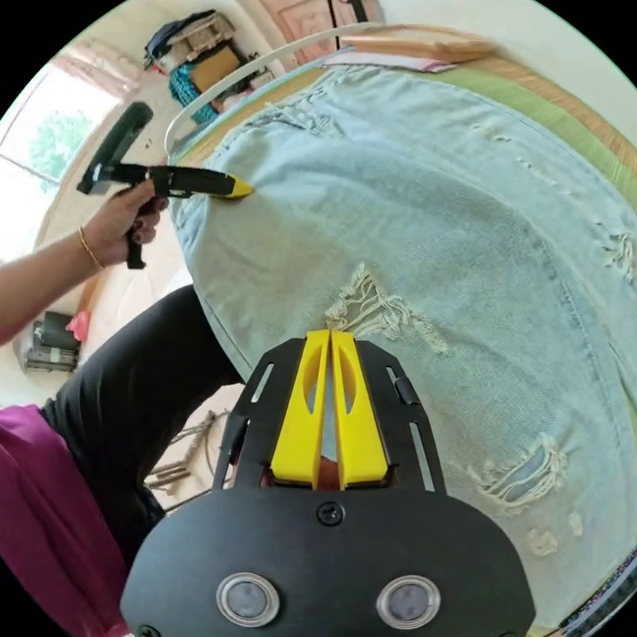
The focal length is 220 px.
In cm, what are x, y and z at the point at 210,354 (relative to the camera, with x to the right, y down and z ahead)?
(-15.8, 4.9, 30.1)

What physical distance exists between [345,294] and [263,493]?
158 mm

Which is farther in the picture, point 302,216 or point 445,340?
point 302,216

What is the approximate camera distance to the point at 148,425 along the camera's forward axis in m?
0.238

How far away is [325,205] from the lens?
208 millimetres

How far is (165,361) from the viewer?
26.2 cm

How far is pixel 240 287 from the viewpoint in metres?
0.230

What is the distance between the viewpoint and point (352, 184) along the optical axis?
0.199 m

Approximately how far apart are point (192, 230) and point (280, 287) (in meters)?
0.195

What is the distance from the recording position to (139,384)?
234 mm

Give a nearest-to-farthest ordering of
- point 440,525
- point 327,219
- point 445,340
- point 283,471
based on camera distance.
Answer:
point 440,525
point 283,471
point 445,340
point 327,219

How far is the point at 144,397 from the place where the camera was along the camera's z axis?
0.781 ft

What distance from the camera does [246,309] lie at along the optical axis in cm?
21.9

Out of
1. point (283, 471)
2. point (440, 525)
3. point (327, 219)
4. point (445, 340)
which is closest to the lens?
point (440, 525)

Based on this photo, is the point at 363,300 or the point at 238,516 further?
the point at 363,300

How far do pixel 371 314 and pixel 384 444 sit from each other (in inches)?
4.91

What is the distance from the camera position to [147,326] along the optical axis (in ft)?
0.847

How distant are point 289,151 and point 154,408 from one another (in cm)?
38.9

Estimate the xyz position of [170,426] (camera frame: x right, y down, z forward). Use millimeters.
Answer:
(-230, 157, 273)

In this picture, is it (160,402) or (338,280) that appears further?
(160,402)

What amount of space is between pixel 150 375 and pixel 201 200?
26.2cm

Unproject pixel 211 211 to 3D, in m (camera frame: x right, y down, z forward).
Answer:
(-0.147, -0.150, 0.274)

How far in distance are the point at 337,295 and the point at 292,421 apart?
0.429 ft
